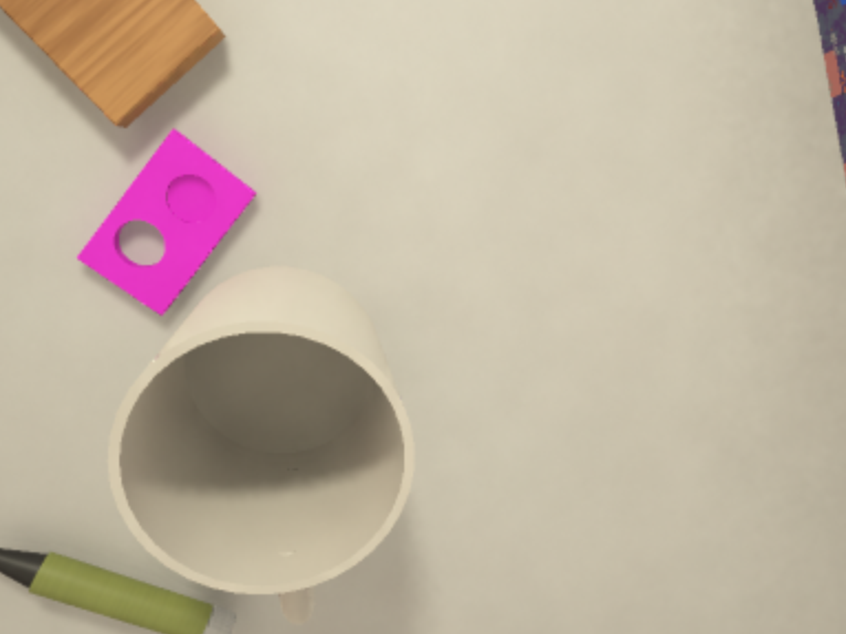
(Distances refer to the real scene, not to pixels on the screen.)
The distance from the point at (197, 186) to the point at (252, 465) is 0.12 m.
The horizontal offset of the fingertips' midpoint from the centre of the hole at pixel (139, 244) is 0.11 m.
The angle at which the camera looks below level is 75 deg.
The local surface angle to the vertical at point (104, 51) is 90 deg.
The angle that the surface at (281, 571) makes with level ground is 90 deg.
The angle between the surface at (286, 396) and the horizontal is 0 deg.
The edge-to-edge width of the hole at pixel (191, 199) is 0.02 m.
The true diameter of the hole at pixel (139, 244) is 0.02 m.
